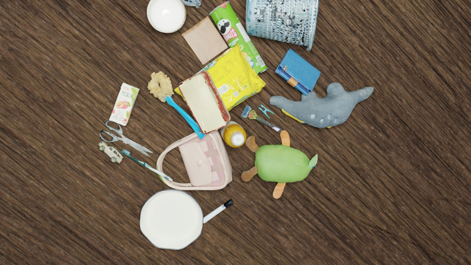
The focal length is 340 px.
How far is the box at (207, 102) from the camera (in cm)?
97.3
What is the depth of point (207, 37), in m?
1.047
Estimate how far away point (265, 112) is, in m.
1.103
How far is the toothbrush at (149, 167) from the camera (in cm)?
107.5
